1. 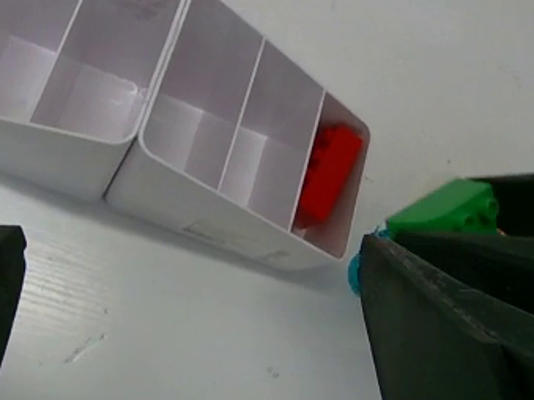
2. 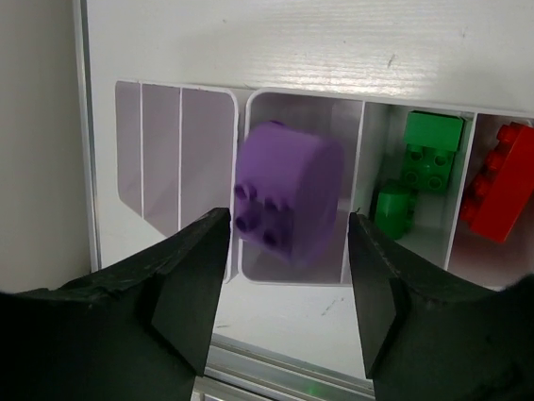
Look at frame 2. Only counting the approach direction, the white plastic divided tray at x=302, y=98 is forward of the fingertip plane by 5.6 cm.
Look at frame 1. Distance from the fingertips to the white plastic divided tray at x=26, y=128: 16.7 cm.
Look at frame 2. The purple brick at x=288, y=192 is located 1.8 cm from the end effector's fingertips.
